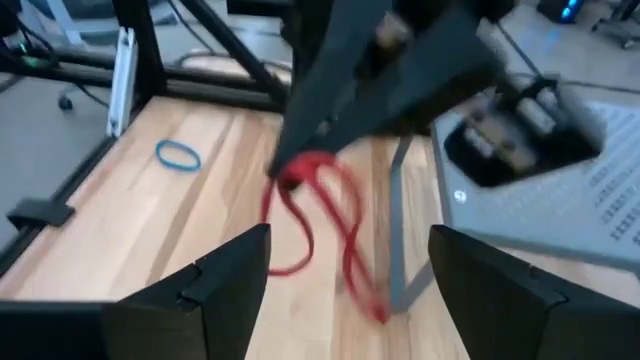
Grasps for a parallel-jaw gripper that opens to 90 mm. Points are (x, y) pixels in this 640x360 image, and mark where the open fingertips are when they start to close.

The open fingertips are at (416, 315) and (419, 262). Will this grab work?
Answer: Yes

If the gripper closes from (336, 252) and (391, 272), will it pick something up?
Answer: No

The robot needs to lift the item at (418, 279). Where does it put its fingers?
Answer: [[388, 274], [446, 294]]

